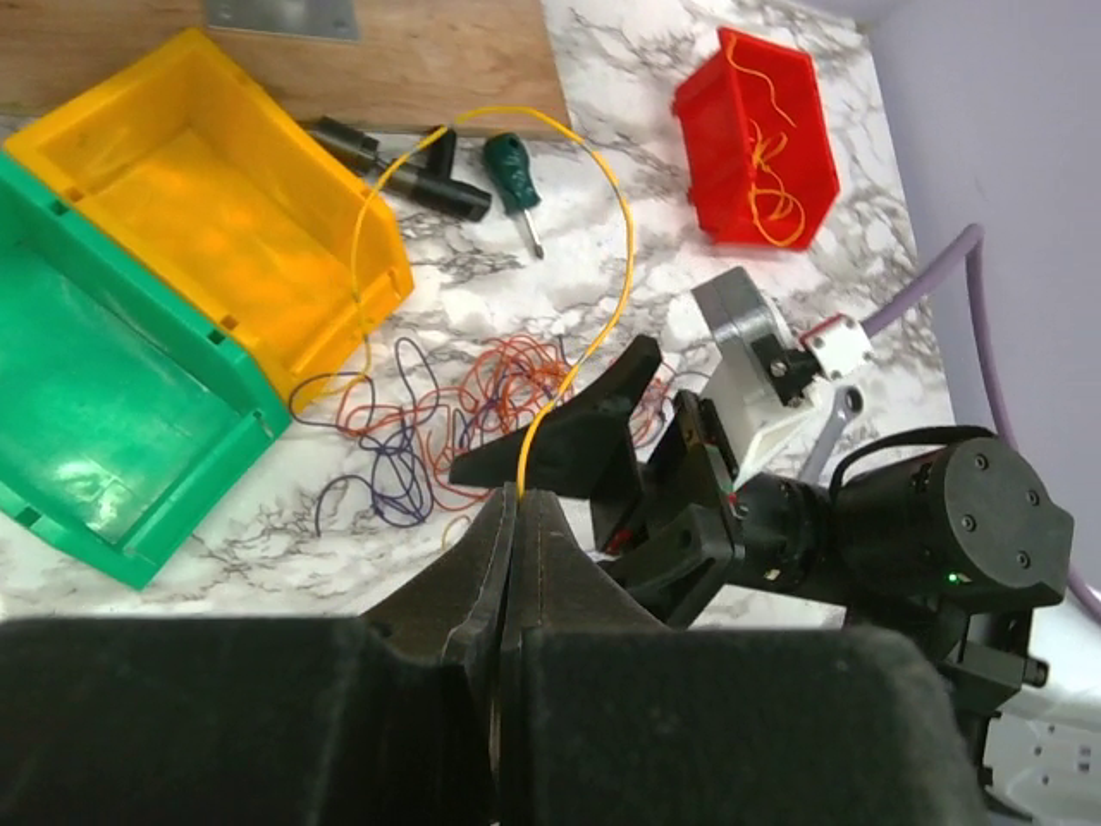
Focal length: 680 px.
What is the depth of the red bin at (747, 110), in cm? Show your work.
Real size ≈ 13.0 cm
Opposite edges: (686, 152), (825, 127)
Size in the image = √((825 - 686)² + (152 - 127)²) = 141 px
Depth = focal length × real size / size in the image = 680 × 13.0 / 141 = 62.7 cm
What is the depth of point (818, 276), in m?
0.71
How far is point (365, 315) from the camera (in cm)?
41.9
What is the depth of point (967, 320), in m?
0.79
